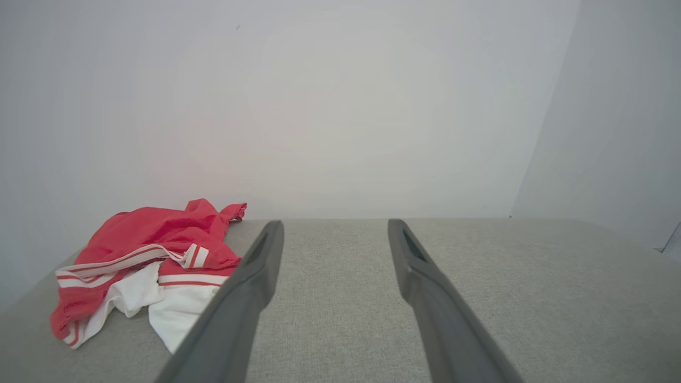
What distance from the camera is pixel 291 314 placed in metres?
0.255

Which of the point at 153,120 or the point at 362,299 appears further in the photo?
the point at 153,120

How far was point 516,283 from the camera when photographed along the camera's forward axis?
11.17 inches

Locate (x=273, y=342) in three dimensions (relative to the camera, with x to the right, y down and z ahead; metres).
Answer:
(-0.059, 0.143, 0.231)

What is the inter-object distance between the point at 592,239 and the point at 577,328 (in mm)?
188

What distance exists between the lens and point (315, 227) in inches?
15.21

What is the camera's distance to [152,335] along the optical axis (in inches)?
9.47

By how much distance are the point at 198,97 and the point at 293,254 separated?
362 mm

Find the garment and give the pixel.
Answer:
[143,261]

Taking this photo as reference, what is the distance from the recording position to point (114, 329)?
248mm

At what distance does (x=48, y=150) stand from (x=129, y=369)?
50.9 centimetres

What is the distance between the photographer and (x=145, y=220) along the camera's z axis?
327 mm

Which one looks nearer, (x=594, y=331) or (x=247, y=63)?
(x=594, y=331)

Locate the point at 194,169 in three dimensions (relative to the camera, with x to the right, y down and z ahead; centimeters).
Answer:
(-30.3, -2.9, 54.4)

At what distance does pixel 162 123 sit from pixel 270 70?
0.761 feet

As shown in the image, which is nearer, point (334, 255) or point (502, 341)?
point (502, 341)

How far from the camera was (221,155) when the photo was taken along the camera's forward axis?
1.773 feet

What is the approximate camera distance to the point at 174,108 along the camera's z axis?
48.7 centimetres
